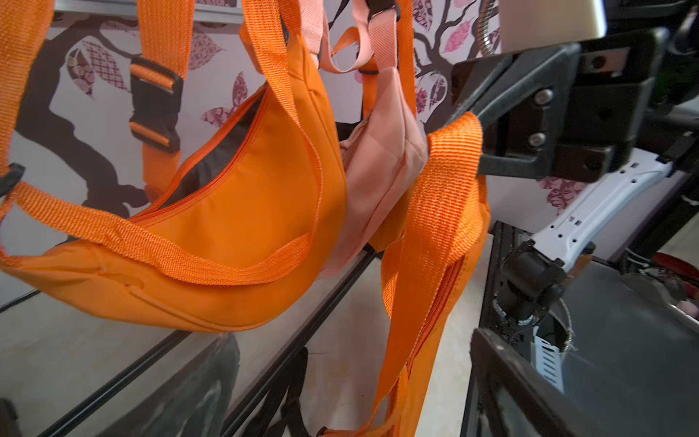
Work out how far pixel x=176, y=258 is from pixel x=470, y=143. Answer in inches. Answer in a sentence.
The real-world distance between pixel x=176, y=258 and pixel x=470, y=143 is approximately 9 in.
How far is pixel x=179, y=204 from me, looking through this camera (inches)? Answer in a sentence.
From where the picture was taken, pixel x=179, y=204 is about 9 in away.
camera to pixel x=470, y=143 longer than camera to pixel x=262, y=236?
no
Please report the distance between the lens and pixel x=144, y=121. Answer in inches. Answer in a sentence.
The distance from the camera to pixel x=144, y=121 is 8 in.
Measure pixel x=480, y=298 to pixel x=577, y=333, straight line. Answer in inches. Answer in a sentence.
Measured in 3D, the distance from pixel x=480, y=298 to pixel x=577, y=333 is 7 in.
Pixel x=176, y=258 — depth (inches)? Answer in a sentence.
The estimated depth of pixel x=176, y=258 from the camera is 8 in.
